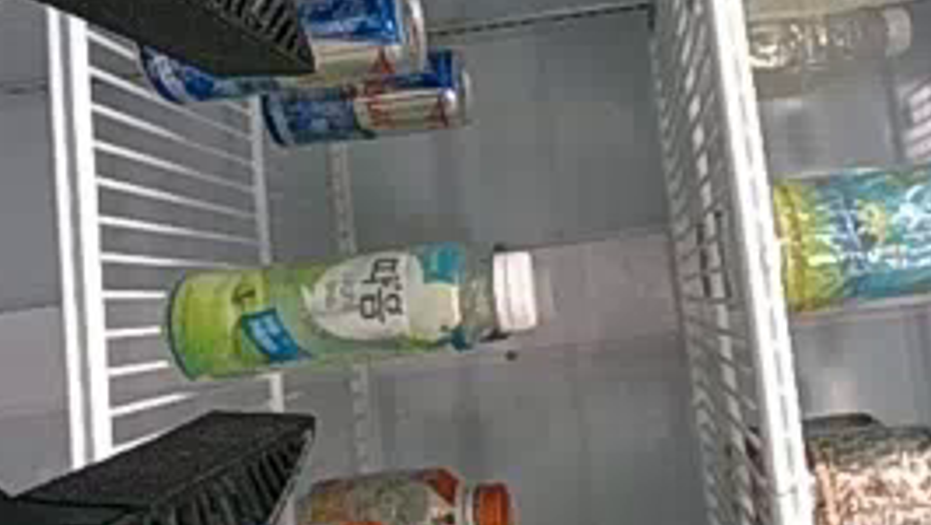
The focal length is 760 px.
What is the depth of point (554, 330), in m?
0.639
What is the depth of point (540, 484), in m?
0.658
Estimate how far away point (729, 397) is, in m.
0.450
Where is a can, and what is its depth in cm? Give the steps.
Position in the image: (411, 103)
Opposite edges: (271, 132), (468, 84)
Span in pixels = √((468 - 271)² + (132 - 84)²) = 203 px
Real span ≈ 13.5 cm
Distance = focal length × real span / span in pixels = 760 × 13.5 / 203 = 50.5 cm
